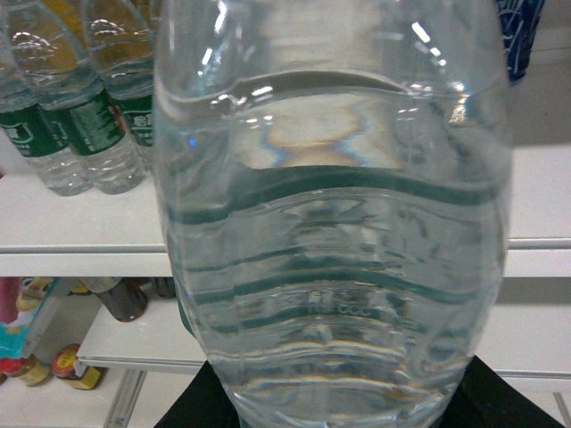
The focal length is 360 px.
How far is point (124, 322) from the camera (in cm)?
65.8
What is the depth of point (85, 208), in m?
0.42
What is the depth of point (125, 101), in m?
0.35
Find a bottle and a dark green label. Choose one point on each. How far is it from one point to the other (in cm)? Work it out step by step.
Bottle: pixel (66, 85), depth ≈ 34.1 cm
Dark green label: pixel (30, 134), depth ≈ 38.1 cm
Offset across the image ≈ 7.4 cm
Depth offset = 38.1 − 34.1 = 4.0 cm
Distance = √(offset across the image² + depth offset²) = √(7.4² + 4.0²) = 8.4 cm
